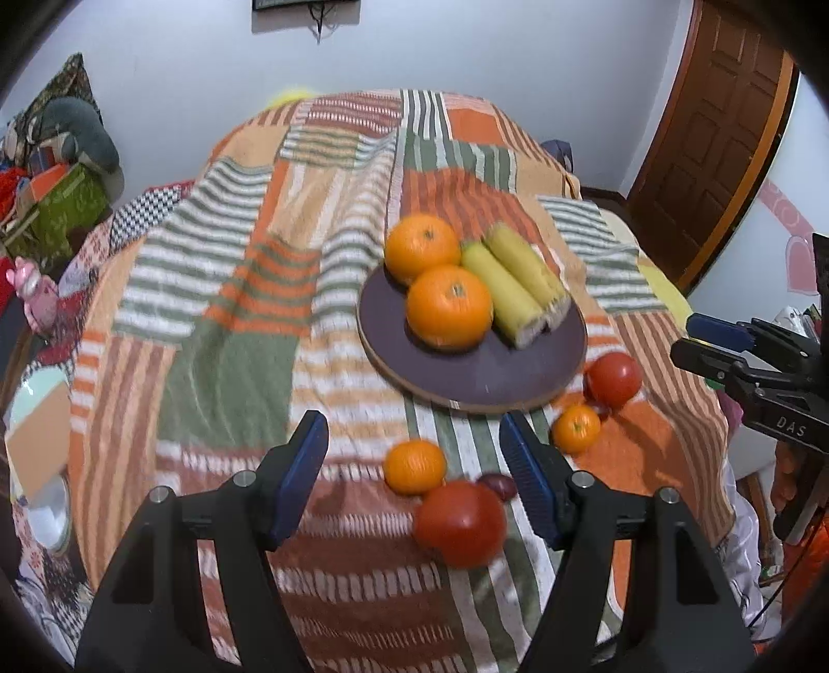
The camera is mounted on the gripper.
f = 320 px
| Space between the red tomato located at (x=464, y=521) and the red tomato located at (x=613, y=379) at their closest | 12.3 cm |
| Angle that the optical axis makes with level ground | 53 degrees |
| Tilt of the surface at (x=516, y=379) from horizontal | 20 degrees |
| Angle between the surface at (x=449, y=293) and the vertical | 76 degrees |
